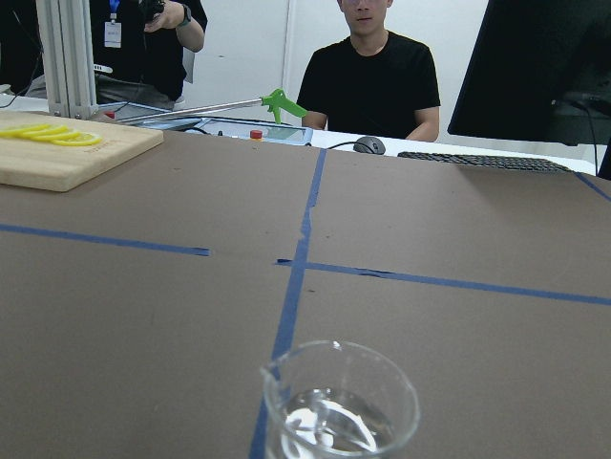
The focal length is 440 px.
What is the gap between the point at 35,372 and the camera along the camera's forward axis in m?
0.217

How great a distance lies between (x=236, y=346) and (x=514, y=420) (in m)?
0.150

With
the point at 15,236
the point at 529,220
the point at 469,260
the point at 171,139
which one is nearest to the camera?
the point at 15,236

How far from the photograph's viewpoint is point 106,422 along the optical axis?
194 mm

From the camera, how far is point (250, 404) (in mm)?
212

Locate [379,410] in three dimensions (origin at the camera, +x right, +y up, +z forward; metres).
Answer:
(0.026, -0.065, 0.157)

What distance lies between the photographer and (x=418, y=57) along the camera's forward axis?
1562 mm

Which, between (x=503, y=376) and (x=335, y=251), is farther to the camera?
(x=335, y=251)

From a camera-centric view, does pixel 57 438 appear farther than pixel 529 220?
No

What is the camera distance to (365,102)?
1.593 meters

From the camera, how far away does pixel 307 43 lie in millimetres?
2439

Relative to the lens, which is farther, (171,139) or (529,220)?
(171,139)

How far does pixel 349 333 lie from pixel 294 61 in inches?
95.38

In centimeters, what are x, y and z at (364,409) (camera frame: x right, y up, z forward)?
(2.1, -6.6, 16.1)

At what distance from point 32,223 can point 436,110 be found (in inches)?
58.71

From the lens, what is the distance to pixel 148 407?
0.671 ft

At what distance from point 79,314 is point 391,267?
227 millimetres

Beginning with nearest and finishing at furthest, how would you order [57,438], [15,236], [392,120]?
1. [57,438]
2. [15,236]
3. [392,120]

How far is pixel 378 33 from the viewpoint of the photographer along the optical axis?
1546 millimetres

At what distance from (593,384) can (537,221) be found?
282 mm

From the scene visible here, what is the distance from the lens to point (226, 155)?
0.618 m

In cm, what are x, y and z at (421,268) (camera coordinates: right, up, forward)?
(9.4, -3.3, 36.2)

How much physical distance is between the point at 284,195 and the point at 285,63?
7.155 feet
